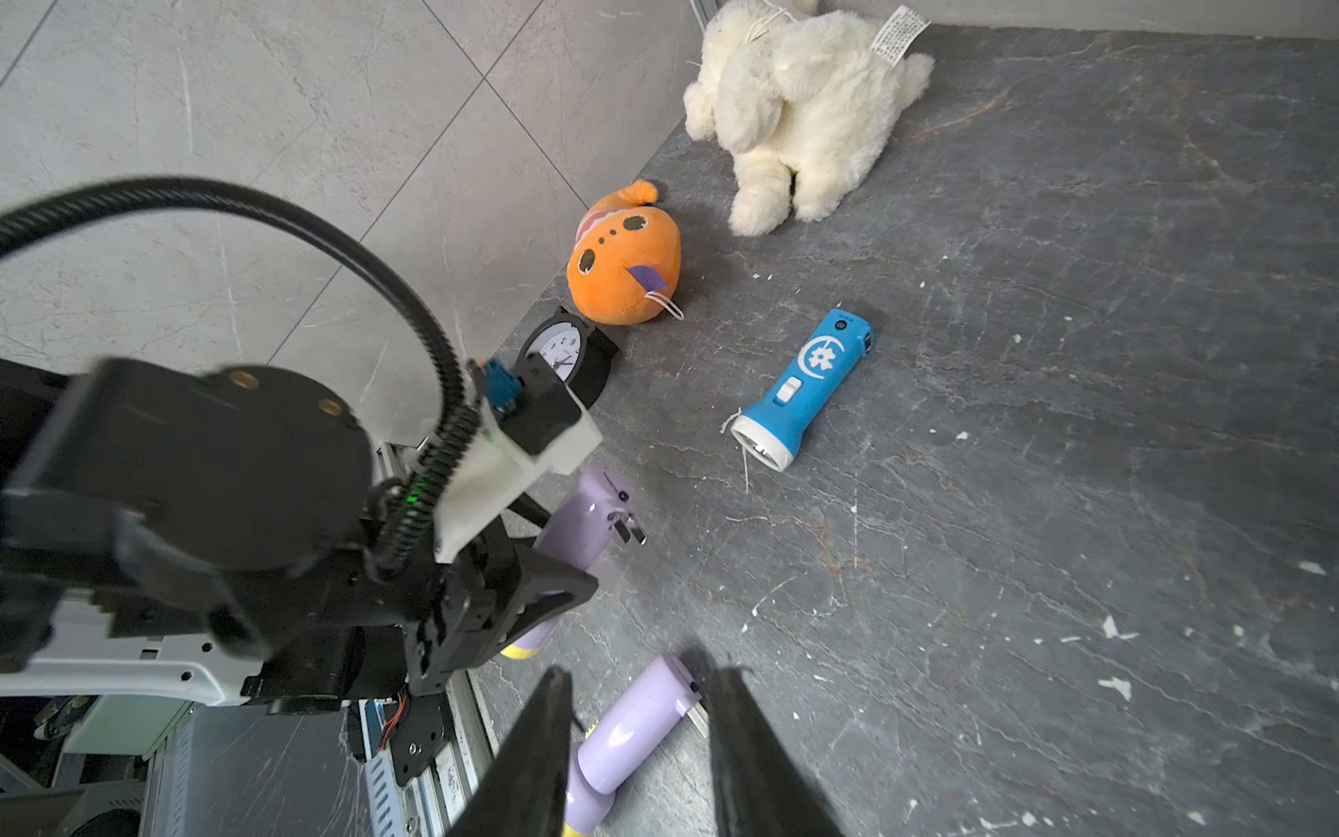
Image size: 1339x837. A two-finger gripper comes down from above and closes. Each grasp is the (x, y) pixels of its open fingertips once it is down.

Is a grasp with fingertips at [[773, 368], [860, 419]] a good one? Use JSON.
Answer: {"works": true}

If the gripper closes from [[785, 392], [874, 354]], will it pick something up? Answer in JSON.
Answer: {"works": false, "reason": "too_narrow"}

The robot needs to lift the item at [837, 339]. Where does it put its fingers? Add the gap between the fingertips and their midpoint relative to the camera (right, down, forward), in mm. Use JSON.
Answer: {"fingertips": [[767, 377], [856, 421]], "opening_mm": 78, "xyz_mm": [120, -15, 346]}

